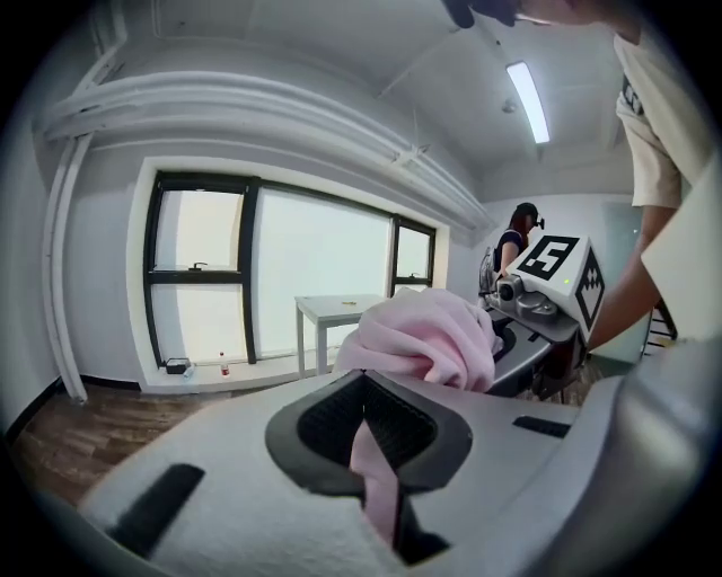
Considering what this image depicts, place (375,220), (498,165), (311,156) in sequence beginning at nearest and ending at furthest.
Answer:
(311,156) → (375,220) → (498,165)

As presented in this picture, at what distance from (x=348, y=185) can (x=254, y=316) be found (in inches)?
59.90

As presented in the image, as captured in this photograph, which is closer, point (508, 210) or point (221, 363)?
point (221, 363)

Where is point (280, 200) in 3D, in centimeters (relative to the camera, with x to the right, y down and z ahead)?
(-79.3, -86.7, 145.7)

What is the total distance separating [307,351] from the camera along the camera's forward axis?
5.820 feet

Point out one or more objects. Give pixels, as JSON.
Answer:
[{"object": "garment", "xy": [424, 337]}]

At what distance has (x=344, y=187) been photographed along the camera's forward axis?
1.483 meters

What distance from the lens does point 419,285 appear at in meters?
2.634

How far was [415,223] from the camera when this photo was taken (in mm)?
2364

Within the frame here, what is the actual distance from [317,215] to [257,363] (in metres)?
1.602

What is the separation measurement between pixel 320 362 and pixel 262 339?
3.299 feet

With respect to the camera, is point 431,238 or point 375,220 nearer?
point 375,220

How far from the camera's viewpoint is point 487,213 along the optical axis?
2149 millimetres

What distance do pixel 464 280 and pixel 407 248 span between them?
1.354 meters

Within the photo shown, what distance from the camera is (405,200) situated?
1867mm

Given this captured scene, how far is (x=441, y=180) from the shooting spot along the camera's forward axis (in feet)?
4.953

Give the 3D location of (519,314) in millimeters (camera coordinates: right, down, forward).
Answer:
(154, 25, 131)

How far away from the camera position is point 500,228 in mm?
2536
